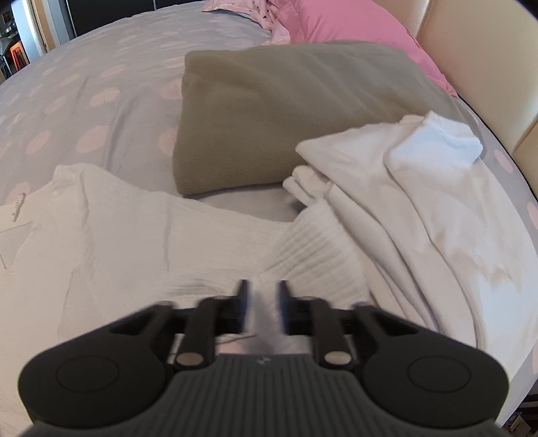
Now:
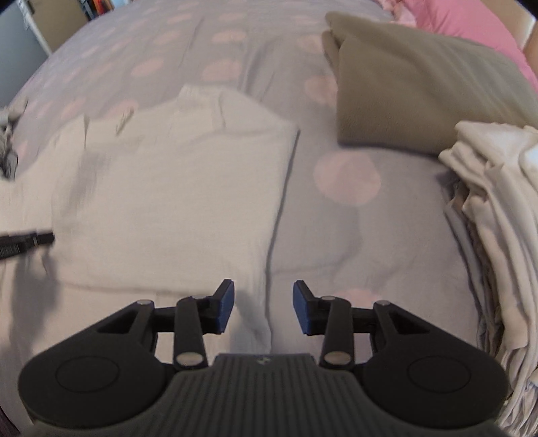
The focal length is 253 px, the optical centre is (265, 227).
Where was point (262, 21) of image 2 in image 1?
[136, 73]
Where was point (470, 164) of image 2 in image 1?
[308, 188]
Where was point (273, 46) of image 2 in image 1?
[138, 101]
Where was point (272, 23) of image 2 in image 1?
[145, 72]
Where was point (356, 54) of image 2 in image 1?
[196, 98]
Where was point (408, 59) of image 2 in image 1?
[251, 87]
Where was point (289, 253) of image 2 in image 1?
hidden
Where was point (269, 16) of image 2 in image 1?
[144, 65]
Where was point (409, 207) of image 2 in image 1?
[257, 248]
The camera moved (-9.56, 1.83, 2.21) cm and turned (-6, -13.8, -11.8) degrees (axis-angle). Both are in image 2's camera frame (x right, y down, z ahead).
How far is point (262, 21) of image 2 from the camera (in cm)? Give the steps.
In image 1: (136, 73)
Lens distortion: too large to triangulate
Depth by eye: about 41.8 cm
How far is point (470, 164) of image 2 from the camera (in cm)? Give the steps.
In image 1: (308, 188)
Lens distortion: too large to triangulate
Depth by eye: about 17.4 cm
